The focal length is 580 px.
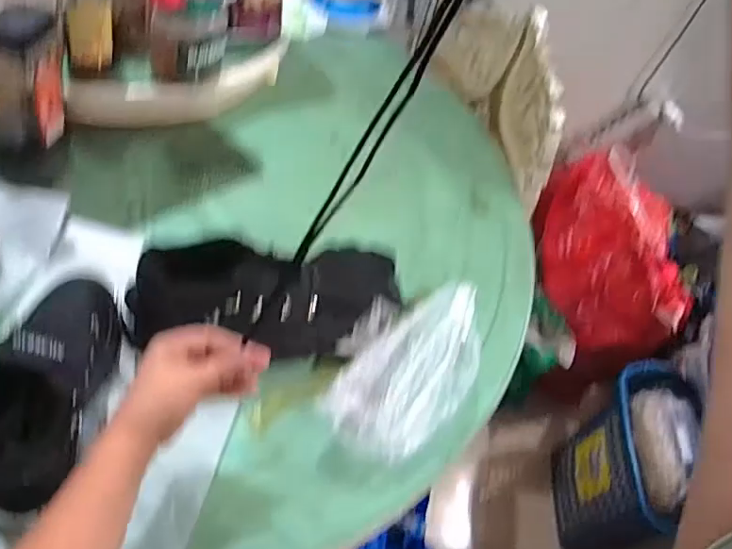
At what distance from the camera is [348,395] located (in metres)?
0.563

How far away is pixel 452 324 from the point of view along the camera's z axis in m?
0.638

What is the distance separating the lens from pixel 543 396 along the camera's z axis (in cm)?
165.7

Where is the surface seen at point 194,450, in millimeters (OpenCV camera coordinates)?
(-165, 172, 530)

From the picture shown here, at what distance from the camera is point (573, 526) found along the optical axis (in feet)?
4.370

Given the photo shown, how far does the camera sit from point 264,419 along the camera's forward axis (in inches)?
23.49

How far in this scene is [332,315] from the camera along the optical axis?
24.58 inches

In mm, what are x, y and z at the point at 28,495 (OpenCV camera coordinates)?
(-276, 181, 397)

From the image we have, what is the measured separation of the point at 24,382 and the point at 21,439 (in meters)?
0.047

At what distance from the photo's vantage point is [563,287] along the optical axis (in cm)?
148.5

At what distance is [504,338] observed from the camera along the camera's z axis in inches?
29.22

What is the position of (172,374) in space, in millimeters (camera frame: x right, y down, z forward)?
(-144, 74, 414)

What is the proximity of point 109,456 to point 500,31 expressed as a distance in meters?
0.983

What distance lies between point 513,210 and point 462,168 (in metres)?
0.122

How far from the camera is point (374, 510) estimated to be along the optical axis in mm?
560
